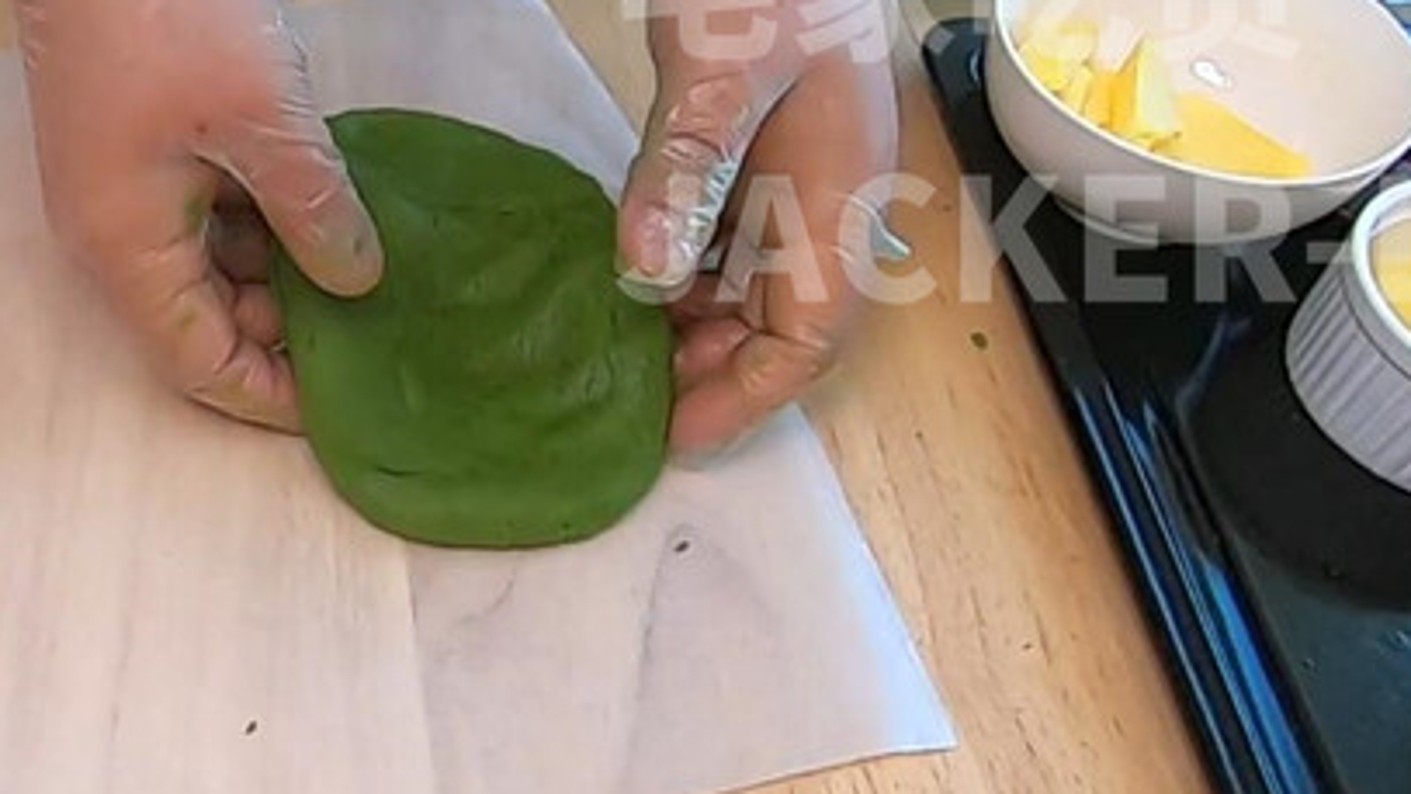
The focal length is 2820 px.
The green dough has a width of 0.117 metres.
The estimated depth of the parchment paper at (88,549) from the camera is 0.711 metres.
